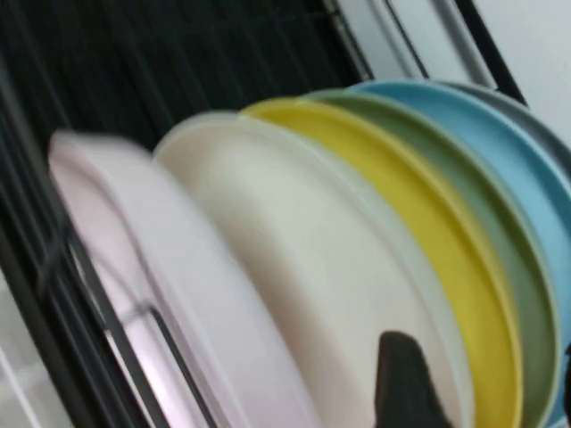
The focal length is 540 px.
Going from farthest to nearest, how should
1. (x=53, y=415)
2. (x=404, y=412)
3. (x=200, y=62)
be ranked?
(x=200, y=62), (x=53, y=415), (x=404, y=412)

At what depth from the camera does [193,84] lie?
0.395 metres

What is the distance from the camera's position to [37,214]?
0.301 meters

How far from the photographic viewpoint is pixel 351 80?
1.504ft

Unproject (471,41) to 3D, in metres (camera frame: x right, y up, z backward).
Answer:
(0.128, 0.126, -0.372)

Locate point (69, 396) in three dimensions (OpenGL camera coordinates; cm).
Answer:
(-11.2, -8.9, -28.4)

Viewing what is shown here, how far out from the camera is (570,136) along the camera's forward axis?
1.128 ft

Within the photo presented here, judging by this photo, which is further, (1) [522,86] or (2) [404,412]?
(1) [522,86]

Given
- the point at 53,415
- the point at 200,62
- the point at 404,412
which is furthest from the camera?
the point at 200,62

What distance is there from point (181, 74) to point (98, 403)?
0.231 metres

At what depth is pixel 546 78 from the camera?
1.112ft

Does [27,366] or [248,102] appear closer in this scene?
[27,366]

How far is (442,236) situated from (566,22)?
19.7 centimetres

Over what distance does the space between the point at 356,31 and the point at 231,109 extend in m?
0.132

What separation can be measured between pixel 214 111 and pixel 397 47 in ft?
0.498

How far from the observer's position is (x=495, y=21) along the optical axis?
35.3 centimetres

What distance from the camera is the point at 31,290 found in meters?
0.294

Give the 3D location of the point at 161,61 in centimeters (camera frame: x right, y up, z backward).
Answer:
(-8.8, 11.8, -39.1)

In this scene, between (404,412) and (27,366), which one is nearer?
(404,412)

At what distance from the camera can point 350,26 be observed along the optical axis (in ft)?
1.483

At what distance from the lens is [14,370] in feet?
0.948

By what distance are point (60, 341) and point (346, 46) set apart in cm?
32.2
